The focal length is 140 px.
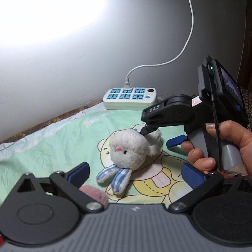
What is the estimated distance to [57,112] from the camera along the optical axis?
481mm

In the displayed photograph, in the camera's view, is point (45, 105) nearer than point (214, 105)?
No

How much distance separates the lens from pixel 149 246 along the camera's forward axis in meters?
0.036

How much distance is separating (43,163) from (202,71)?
0.377m

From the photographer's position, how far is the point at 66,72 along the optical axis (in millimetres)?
425

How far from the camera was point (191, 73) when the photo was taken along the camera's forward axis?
663mm

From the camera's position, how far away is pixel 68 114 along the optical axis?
47.5 cm

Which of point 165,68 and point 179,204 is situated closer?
point 179,204

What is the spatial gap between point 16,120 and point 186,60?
0.777 m

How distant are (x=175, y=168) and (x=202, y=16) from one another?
2.332 ft

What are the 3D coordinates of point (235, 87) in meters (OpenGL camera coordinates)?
(0.153, 0.056, -0.155)

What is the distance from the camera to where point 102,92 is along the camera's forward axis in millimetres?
526

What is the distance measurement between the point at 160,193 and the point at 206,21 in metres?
0.780

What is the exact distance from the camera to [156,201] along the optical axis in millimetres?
225

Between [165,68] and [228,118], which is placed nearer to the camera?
[228,118]

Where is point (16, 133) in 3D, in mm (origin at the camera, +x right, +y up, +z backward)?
(-417, -23, -432)

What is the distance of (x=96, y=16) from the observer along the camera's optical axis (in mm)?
355
